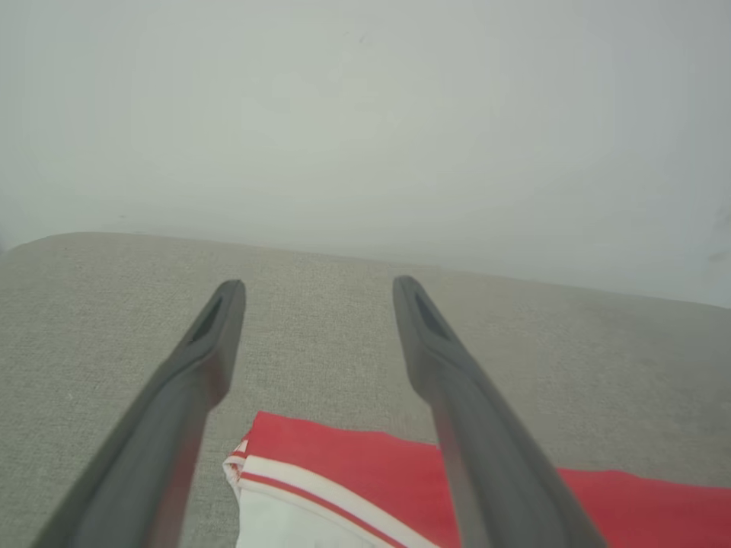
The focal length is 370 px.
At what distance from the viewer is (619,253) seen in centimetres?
74.1

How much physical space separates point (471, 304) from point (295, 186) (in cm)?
35.7

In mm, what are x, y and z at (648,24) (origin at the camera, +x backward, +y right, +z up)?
(-538, 411, 362)

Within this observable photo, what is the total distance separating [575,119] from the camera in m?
0.601

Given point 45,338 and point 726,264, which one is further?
point 726,264

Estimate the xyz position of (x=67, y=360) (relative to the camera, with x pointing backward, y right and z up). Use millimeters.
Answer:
(-279, -238, -70)

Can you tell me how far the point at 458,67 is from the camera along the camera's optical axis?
54.9cm

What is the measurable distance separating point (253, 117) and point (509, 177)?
1.425 ft

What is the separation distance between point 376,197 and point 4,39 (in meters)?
0.619

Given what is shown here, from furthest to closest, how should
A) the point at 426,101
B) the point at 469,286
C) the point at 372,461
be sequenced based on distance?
1. the point at 426,101
2. the point at 469,286
3. the point at 372,461

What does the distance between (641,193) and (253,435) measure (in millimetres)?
748

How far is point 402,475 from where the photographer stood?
0.819 feet

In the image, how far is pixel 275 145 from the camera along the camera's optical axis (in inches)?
23.38

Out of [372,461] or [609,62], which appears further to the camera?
[609,62]

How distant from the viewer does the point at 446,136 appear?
0.602 meters

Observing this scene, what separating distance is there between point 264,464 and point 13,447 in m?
0.161

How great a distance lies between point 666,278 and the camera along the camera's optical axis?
77.9cm

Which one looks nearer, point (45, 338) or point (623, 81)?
point (45, 338)

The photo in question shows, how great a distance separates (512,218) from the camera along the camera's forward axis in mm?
686

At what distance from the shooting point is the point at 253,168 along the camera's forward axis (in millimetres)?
612

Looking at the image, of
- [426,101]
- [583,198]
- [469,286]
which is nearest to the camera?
[469,286]

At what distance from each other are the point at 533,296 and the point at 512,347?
0.129 meters

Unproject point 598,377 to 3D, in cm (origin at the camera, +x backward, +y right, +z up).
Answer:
(-37.2, 22.2, -9.9)
